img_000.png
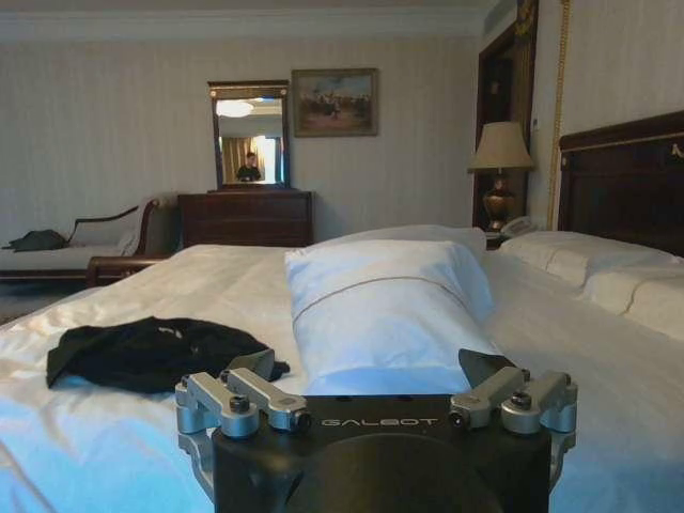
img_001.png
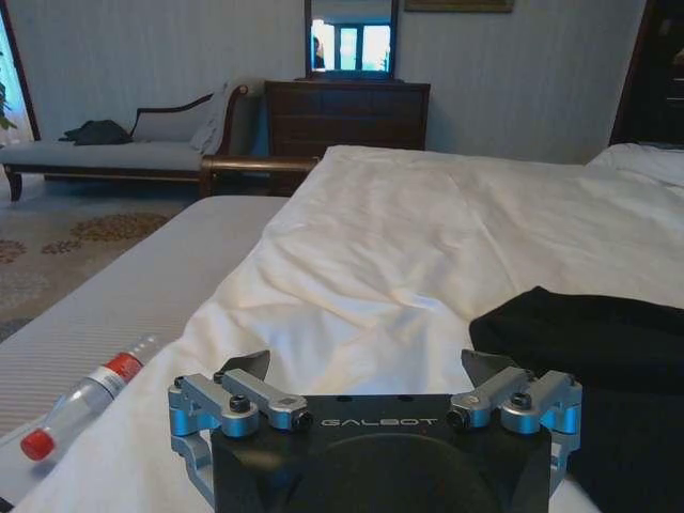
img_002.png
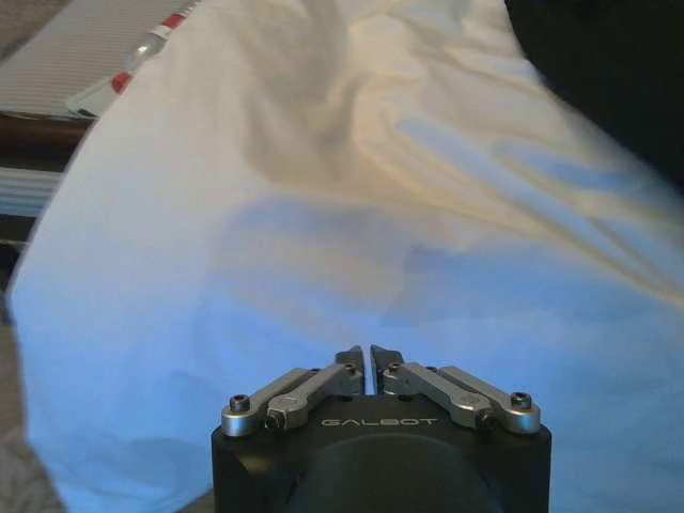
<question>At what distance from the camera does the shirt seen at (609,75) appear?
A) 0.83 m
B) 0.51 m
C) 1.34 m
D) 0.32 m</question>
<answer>D) 0.32 m</answer>
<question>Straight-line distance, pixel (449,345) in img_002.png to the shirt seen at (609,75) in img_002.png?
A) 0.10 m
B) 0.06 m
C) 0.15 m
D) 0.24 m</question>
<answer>D) 0.24 m</answer>
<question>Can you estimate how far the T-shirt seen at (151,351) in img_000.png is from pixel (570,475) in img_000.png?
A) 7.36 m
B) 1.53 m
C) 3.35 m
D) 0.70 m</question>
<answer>D) 0.70 m</answer>
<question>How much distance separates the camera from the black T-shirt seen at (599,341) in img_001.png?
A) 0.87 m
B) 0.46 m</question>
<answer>B) 0.46 m</answer>
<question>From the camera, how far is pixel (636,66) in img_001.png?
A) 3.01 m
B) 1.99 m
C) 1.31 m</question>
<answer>A) 3.01 m</answer>
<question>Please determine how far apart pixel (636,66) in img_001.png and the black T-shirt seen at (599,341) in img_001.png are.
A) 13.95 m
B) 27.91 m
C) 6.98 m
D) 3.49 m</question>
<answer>D) 3.49 m</answer>
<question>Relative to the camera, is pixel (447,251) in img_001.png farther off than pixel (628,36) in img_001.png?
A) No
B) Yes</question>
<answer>A) No</answer>
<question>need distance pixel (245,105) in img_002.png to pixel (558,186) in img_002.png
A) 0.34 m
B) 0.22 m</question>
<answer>B) 0.22 m</answer>
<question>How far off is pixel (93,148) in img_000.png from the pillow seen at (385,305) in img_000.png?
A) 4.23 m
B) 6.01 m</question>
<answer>A) 4.23 m</answer>
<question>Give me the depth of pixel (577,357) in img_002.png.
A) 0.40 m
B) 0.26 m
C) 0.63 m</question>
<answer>B) 0.26 m</answer>
